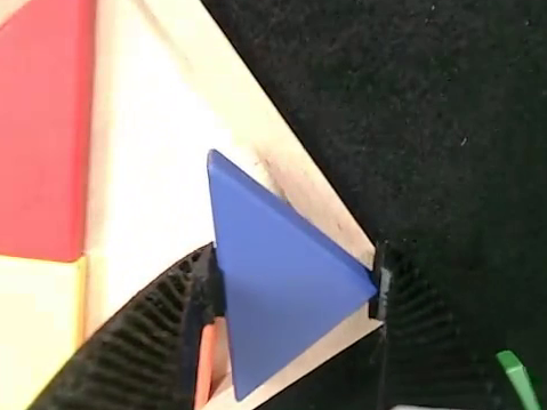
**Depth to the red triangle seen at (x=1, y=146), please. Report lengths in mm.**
approx. 121 mm

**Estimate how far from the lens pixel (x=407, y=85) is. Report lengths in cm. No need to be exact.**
approx. 13 cm

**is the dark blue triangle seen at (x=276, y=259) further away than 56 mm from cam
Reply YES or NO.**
YES

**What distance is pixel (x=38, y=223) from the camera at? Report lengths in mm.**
approx. 127 mm

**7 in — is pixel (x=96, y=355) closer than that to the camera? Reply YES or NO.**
YES

